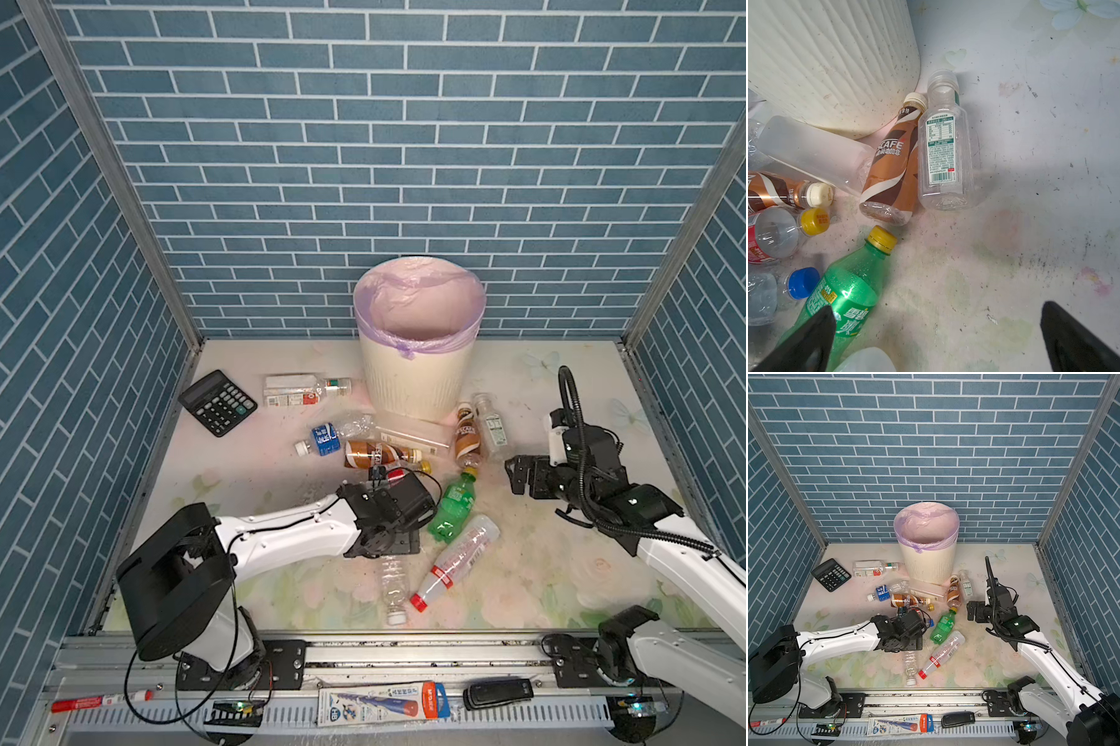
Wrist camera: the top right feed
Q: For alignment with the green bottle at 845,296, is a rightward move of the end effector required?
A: No.
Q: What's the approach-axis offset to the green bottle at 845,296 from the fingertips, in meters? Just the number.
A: 0.073
